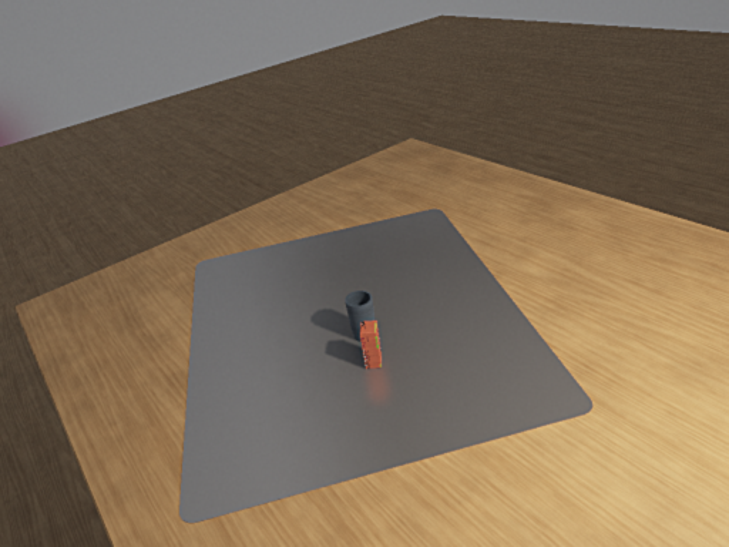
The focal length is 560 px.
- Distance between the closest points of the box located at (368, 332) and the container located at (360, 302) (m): 0.024
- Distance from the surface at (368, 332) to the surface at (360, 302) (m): 0.074
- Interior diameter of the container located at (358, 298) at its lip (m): 0.027
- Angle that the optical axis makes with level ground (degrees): 33
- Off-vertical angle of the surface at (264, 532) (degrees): 90
